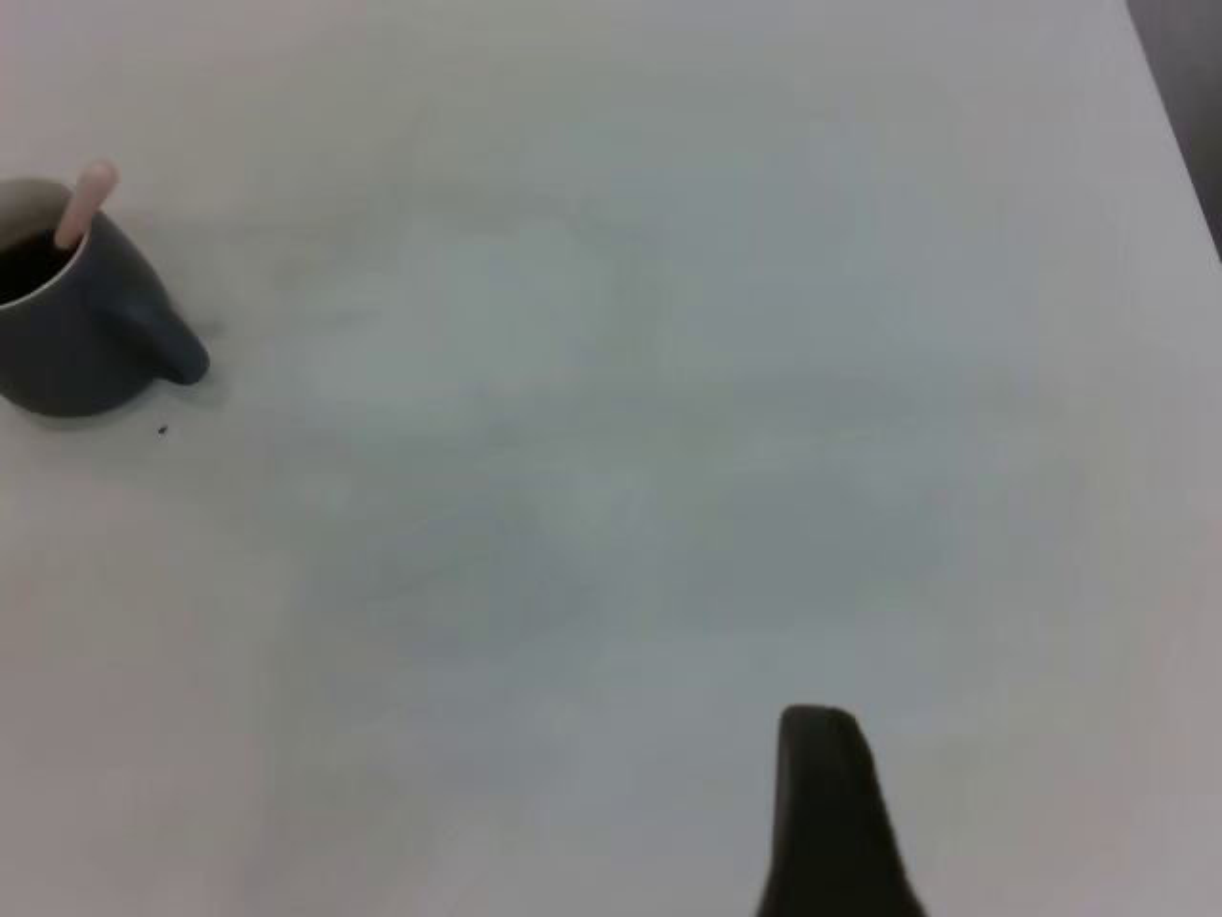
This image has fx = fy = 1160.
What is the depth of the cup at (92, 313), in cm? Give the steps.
Actual size ~ 10.7 cm
Edges: (70, 192), (111, 408)
Size in pixels = sqrt((111 - 70)**2 + (408 - 192)**2) = 220 px
Distance from the camera = focal length * actual size / size in pixels = 1160 * 10.7 / 220 = 56.4 cm
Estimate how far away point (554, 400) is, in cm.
55.9
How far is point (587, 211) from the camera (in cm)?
61.5
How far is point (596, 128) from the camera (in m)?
0.64
